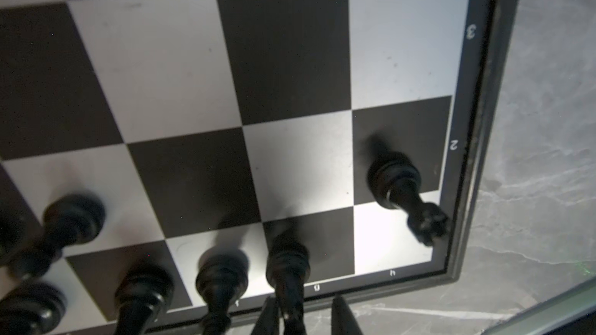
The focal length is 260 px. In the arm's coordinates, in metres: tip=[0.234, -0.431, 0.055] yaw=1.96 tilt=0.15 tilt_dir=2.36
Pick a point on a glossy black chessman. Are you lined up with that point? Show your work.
Glossy black chessman: pixel (74, 215)
Going straight down, the gripper lands at: (304, 314)
Gap right in the picture ≈ -0.071 m
Gap up in the picture ≈ 0.039 m
Picture right, in the arm's axes = (cos(yaw), sin(yaw)) = (cos(1.96), sin(1.96)) = (-0.379, 0.925)
Picture up, in the arm's axes = (-sin(yaw), cos(yaw)) = (-0.925, -0.379)
Move = gap right · picture right + gap up · picture up = -0.071 · (-0.379, 0.925) + 0.039 · (-0.925, -0.379) = (-0.009, -0.080) m
New position = tip + move = (0.234, -0.431) + (-0.009, -0.080) = (0.225, -0.511) m
Length of the move = √((-0.009)² + (-0.080)²) = 0.081 m
Lined up (within 0.02 m)? 0.081 ≥ 0.02, so no
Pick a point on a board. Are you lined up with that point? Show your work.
Board: pixel (187, 79)
Going straight down, the gripper lands at: (304, 314)
Gap right in the picture ≈ -0.032 m
Gap up in the picture ≈ 0.076 m
Picture right, in the arm's axes = (cos(yaw), sin(yaw)) = (cos(1.96), sin(1.96)) = (-0.379, 0.925)
Picture up, in the arm's axes = (-sin(yaw), cos(yaw)) = (-0.925, -0.379)
Move = gap right · picture right + gap up · picture up = -0.032 · (-0.379, 0.925) + 0.076 · (-0.925, -0.379) = (-0.058, -0.058) m
New position = tip + move = (0.234, -0.431) + (-0.058, -0.058) = (0.176, -0.489) m
Length of the move = √((-0.058)² + (-0.058)²) = 0.082 m
Lined up (within 0.02 m)? 0.082 ≥ 0.02, so no
